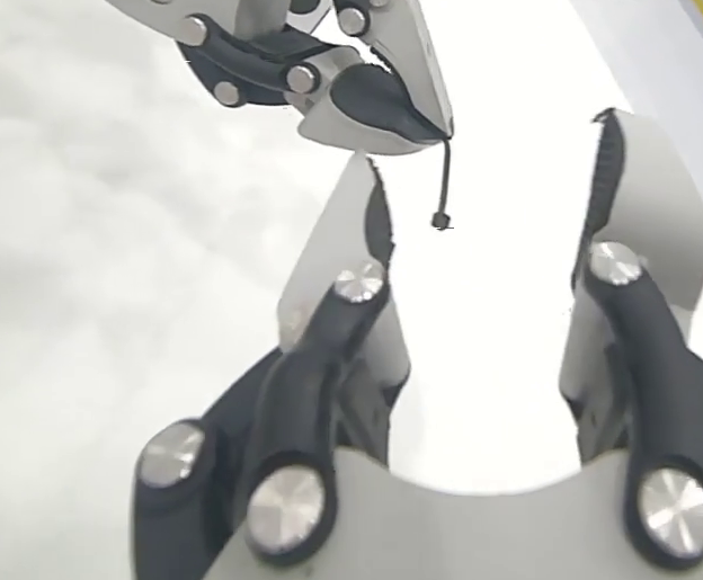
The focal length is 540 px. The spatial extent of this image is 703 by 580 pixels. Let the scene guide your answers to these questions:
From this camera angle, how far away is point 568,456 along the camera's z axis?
0.368m

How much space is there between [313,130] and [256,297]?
18.2cm

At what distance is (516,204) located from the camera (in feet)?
1.351

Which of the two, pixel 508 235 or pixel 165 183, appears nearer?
pixel 165 183

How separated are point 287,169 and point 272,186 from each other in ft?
0.055

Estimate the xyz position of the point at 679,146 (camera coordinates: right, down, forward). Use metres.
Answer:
(1.028, -0.425, 1.348)

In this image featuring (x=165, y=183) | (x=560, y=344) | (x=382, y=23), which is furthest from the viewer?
(x=560, y=344)

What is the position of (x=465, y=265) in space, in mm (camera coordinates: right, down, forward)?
(90, -19, 386)

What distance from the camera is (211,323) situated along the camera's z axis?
33.4 cm

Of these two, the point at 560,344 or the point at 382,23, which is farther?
the point at 560,344

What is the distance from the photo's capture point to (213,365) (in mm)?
329

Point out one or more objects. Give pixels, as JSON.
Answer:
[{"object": "zip tie", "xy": [444, 181]}]

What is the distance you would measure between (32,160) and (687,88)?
1.815 m

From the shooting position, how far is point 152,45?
36.3 cm

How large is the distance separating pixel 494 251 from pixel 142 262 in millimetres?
235

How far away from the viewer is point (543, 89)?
0.455m

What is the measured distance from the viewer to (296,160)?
0.373m

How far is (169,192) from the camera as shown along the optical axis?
0.345 meters
